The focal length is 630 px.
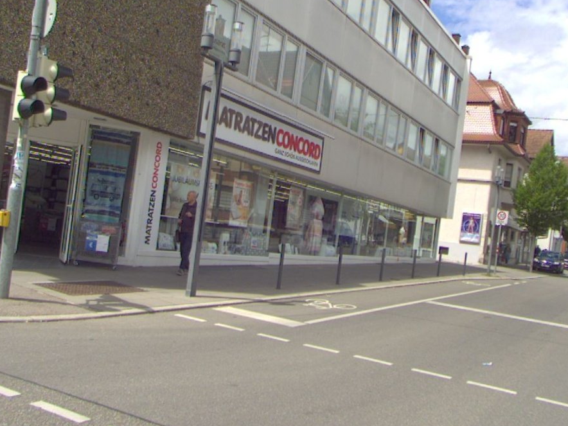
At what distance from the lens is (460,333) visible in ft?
35.4

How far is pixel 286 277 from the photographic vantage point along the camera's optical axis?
15568mm

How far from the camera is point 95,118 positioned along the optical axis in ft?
40.4

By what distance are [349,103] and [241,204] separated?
6.43 m

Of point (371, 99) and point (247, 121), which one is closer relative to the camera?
point (247, 121)

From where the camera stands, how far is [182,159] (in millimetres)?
15855

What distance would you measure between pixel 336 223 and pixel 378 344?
15.7 metres

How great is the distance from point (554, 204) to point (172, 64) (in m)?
32.2

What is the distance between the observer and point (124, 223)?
1347 centimetres

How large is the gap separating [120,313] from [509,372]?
5041 millimetres

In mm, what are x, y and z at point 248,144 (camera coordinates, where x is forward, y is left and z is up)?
(15853, 903, 1647)

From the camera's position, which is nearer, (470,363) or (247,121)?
(470,363)

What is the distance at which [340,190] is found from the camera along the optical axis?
23826 millimetres

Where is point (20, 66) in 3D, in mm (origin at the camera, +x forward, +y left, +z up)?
(9703, 4079, 2173)

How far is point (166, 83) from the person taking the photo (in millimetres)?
12624

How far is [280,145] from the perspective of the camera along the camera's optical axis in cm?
1712

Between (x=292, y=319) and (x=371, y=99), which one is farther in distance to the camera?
(x=371, y=99)

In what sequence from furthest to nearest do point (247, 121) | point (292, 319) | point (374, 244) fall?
point (374, 244) → point (247, 121) → point (292, 319)

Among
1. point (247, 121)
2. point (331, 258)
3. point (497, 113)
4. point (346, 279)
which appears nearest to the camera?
point (247, 121)

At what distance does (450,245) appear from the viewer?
41.8m

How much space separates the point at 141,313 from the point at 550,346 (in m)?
6.81

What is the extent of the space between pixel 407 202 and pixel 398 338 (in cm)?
1779

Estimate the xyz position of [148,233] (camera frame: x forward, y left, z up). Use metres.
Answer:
(13.48, 2.90, -0.42)
